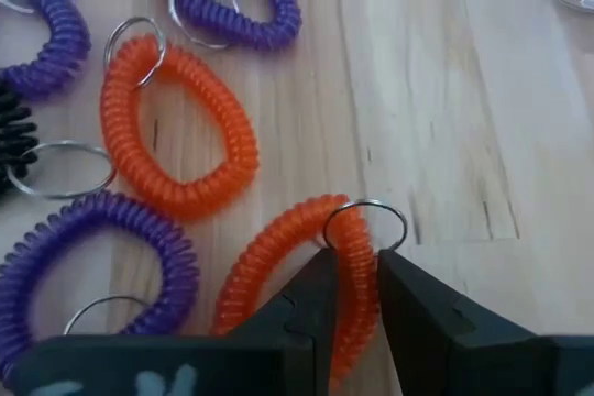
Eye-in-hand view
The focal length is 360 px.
(1) How far off is the orange keychain @ (x=356, y=277) from whoever took this picture? Use centimeters. No need to be exact. Write numbers in words.
Solution: Ten centimetres.
